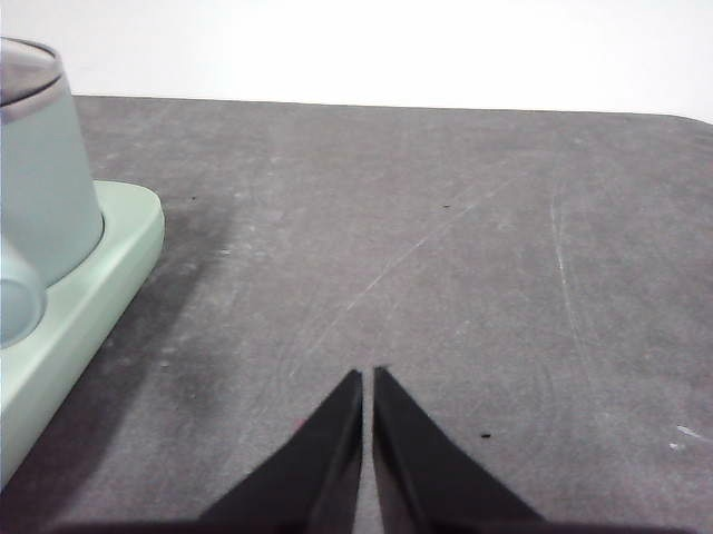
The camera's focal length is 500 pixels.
1. Is the distance from the camera to point 45,393 greater than the distance to point 464,40?
a: No
b: Yes
a: No
2. From where this photo was taken, how far away is the steamer seen at 40,167?
a: 0.117 m
b: 0.230 m
c: 0.450 m
b: 0.230 m
3. how far point 464,40 from the steamer seen at 40,167
a: 0.559 m
b: 0.282 m
a: 0.559 m
4. Of the two, point 104,89 and point 690,422, which one is farther back?
a: point 690,422
b: point 104,89
b: point 104,89
